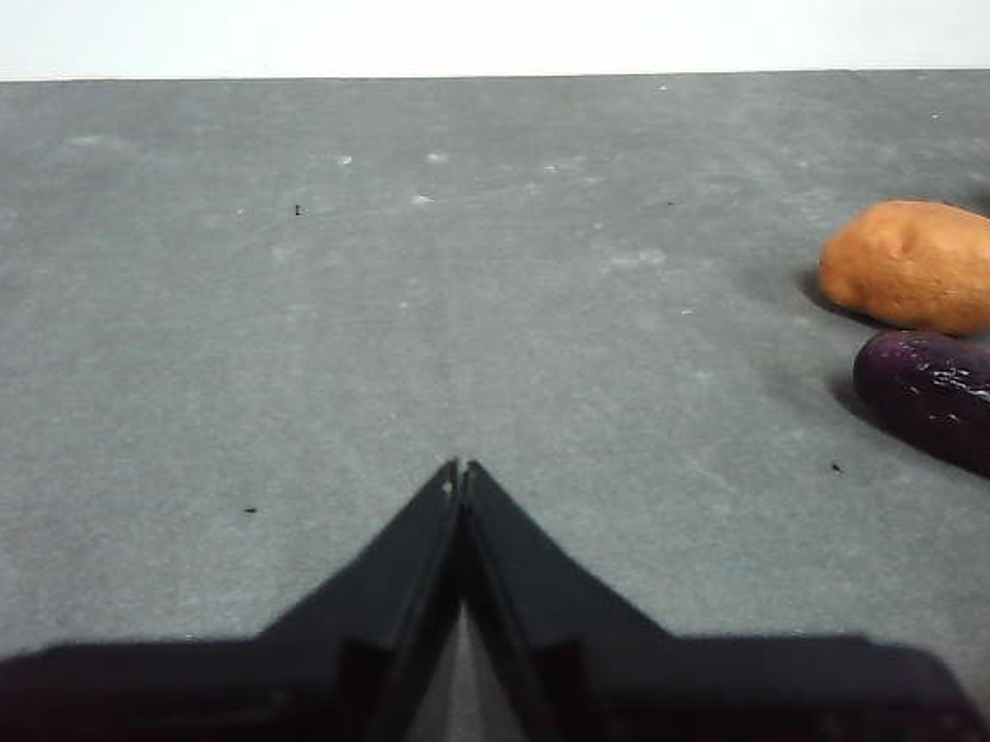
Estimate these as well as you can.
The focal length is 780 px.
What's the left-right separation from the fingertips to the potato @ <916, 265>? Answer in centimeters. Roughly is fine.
Right: 20 cm
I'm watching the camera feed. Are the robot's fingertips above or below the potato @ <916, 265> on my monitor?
Below
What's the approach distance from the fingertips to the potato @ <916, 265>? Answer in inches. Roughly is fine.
About 9 in
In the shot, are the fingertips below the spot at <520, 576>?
No
